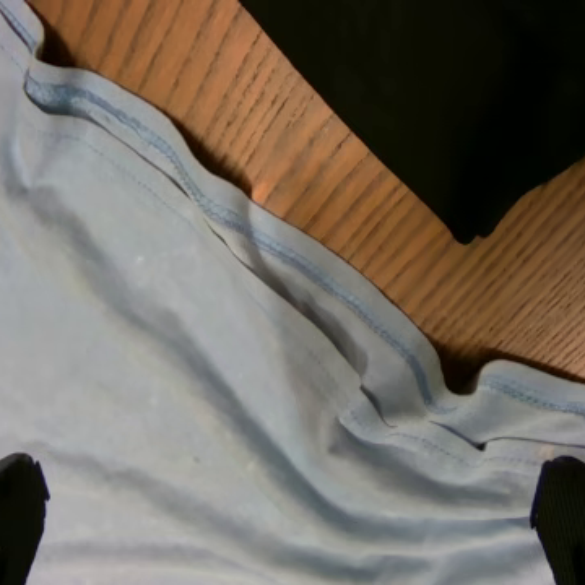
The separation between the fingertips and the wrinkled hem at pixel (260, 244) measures 0.128 m.
